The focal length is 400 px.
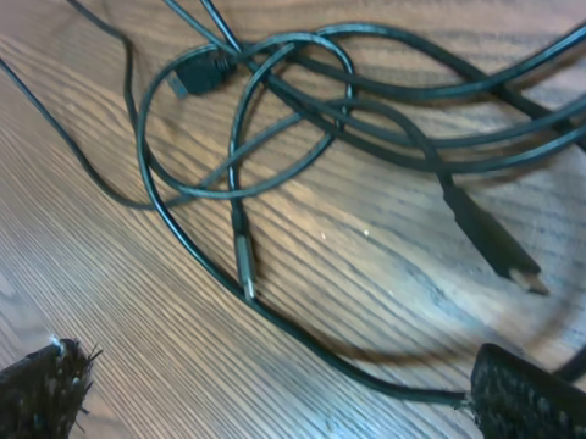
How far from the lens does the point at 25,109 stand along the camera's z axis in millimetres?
304

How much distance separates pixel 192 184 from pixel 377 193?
0.337 feet

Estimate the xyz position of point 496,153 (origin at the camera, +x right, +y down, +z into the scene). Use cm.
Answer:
(7.5, -2.5, 14.8)

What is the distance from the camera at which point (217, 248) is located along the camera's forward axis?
0.660ft

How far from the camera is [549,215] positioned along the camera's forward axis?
138 millimetres

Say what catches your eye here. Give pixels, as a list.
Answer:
- cables (300, 110)

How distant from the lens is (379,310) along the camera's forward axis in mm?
161

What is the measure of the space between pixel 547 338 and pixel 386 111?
0.103 m

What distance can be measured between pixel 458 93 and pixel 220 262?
0.131 meters

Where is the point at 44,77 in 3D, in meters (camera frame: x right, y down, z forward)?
(-0.191, -0.109, 0.297)

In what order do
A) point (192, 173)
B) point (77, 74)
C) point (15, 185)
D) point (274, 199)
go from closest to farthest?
point (274, 199)
point (192, 173)
point (77, 74)
point (15, 185)

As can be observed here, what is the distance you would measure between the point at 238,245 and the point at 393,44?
0.371ft

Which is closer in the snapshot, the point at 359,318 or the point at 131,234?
the point at 359,318

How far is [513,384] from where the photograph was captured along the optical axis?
0.268 feet

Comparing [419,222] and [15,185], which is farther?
[15,185]

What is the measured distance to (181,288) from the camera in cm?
20.9

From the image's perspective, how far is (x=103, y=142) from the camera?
0.834 feet

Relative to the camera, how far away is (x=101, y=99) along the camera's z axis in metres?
0.260
